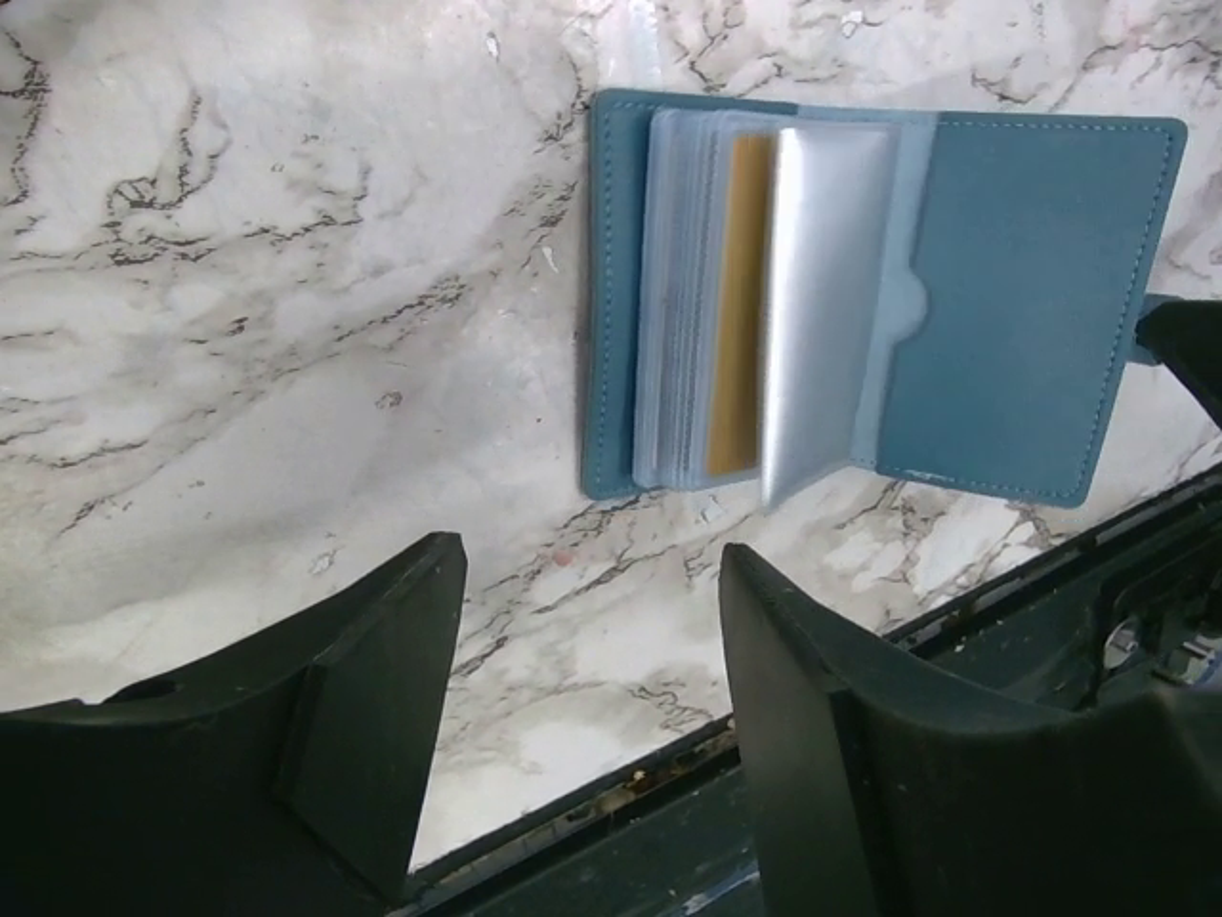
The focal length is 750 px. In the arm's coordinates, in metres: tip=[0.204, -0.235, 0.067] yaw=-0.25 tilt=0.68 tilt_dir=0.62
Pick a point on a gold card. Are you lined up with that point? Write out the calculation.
Gold card: at (736, 371)
Going straight down, the gripper lands at: (494, 471)
Offset right in the picture ≈ 0.059 m
Offset up in the picture ≈ 0.024 m
Picture right, in the arm's axes = (cos(yaw), sin(yaw)) = (cos(-0.25), sin(-0.25)) = (0.969, -0.247)
Picture up, in the arm's axes = (-sin(yaw), cos(yaw)) = (0.247, 0.969)
Move = offset right × picture right + offset up × picture up = 0.059 × (0.969, -0.247) + 0.024 × (0.247, 0.969) = (0.063, 0.009) m
Target = tip + move = (0.204, -0.235) + (0.063, 0.009) = (0.267, -0.226) m
Distance to move = √(0.063² + 0.009²) = 0.064 m
Lined up (within 0.02 m)? 0.064 ≥ 0.02, so no
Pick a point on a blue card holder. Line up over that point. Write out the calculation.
Blue card holder: at (1037, 214)
Going straight down, the gripper lands at: (494, 471)
Offset right in the picture ≈ 0.140 m
Offset up in the picture ≈ 0.063 m
Picture right, in the arm's axes = (cos(yaw), sin(yaw)) = (cos(-0.25), sin(-0.25)) = (0.969, -0.247)
Picture up, in the arm's axes = (-sin(yaw), cos(yaw)) = (0.247, 0.969)
Move = offset right × picture right + offset up × picture up = 0.140 × (0.969, -0.247) + 0.063 × (0.247, 0.969) = (0.151, 0.026) m
Target = tip + move = (0.204, -0.235) + (0.151, 0.026) = (0.355, -0.209) m
Distance to move = √(0.151² + 0.026²) = 0.153 m
Already lined up (within 0.02 m)? 0.153 ≥ 0.02, so no
